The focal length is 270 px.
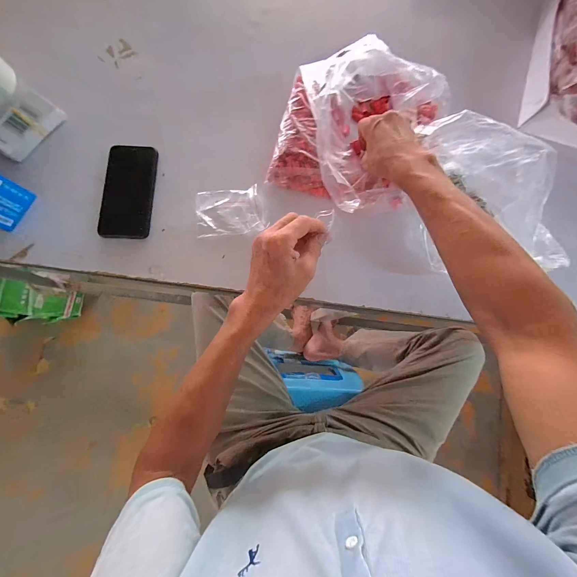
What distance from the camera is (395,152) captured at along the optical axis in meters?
0.346

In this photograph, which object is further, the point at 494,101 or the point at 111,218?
the point at 494,101

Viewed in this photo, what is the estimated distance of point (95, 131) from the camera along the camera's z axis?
1.636 ft

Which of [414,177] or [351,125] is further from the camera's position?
[351,125]

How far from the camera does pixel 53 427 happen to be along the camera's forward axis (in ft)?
4.097

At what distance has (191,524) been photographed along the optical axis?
0.269 metres

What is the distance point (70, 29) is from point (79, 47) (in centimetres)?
4.6

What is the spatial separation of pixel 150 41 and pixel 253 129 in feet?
0.865

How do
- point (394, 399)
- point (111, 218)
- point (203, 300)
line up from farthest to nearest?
point (203, 300)
point (394, 399)
point (111, 218)

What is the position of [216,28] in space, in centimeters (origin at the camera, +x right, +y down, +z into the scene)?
(-15.7, -56.1, 57.9)

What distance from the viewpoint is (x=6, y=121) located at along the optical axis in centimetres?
43.9

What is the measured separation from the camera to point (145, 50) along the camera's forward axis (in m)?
0.516

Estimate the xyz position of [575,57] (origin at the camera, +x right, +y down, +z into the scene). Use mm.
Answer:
(483, -389, 451)

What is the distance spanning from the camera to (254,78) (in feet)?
2.149

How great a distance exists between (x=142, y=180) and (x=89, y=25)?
354mm

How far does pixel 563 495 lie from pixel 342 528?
16.7cm

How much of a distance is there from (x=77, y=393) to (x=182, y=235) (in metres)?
1.247

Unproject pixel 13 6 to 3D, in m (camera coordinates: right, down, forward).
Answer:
(-0.521, -0.534, 0.508)

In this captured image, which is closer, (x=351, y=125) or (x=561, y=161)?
(x=351, y=125)

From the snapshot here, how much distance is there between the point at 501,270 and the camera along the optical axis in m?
0.265

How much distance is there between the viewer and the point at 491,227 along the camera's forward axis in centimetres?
27.7

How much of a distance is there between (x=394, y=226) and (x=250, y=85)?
0.532 meters

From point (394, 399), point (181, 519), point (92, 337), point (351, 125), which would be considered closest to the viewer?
point (181, 519)
